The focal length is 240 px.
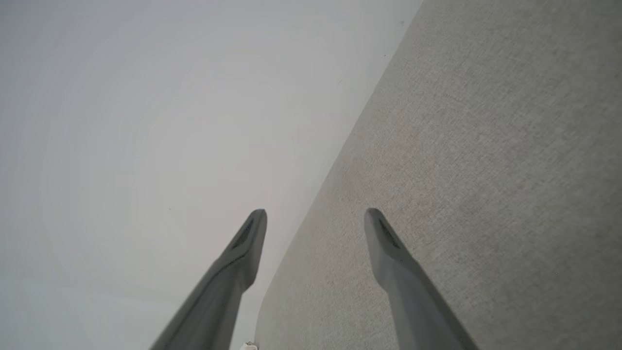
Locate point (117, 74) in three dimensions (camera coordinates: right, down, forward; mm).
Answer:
(-412, -212, 500)

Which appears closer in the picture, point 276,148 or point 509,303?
point 509,303

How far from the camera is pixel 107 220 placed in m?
0.71

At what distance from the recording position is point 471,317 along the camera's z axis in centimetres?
14.1

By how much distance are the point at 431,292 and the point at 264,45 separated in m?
0.53

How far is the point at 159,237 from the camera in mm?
750

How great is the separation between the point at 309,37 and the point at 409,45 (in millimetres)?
245

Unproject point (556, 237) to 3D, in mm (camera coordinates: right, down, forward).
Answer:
(120, 31, 114)

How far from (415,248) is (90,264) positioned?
1069 millimetres

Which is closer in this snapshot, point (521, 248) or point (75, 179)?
point (521, 248)

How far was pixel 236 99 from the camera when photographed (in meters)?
0.54

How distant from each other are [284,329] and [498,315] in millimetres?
371

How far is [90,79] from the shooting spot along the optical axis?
0.50 m

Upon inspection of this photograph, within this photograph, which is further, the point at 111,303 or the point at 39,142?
the point at 111,303

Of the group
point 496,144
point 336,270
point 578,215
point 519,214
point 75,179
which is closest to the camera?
point 578,215

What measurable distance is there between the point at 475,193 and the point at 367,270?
12.8cm

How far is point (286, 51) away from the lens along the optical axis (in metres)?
0.49

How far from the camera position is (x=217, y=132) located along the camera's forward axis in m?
0.58

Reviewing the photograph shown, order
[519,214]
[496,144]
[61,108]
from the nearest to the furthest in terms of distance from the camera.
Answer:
[519,214], [496,144], [61,108]

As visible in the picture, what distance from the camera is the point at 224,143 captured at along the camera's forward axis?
0.59 metres

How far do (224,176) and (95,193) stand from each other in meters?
0.38

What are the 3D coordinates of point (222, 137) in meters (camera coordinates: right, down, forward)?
(-0.215, -0.089, 0.586)

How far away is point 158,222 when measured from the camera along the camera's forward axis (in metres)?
0.72
